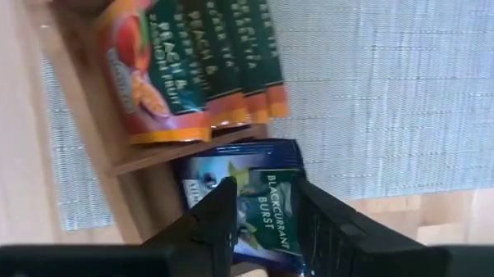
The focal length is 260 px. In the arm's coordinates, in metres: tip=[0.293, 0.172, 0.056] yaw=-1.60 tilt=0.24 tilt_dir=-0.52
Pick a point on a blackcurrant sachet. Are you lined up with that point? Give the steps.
Blackcurrant sachet: at (256, 208)
Going straight down, the gripper lands at: (266, 190)
Offset right in the picture ≈ -0.004 m
Offset up in the picture ≈ -0.009 m
Picture right, in the arm's axes = (cos(yaw), sin(yaw)) = (cos(-1.60), sin(-1.60)) = (-0.029, -1.000)
Picture up, in the arm's axes = (-sin(yaw), cos(yaw)) = (1.000, -0.029)
Move = offset right × picture right + offset up × picture up = -0.004 × (-0.029, -1.000) + (-0.009) × (1.000, -0.029) = (-0.009, 0.004) m
New position = tip + move = (0.293, 0.172) + (-0.009, 0.004) = (0.284, 0.176) m
Length of the move = √((-0.009)² + 0.004²) = 0.010 m
Lined up (within 0.02 m)? 0.010 < 0.02, so yes
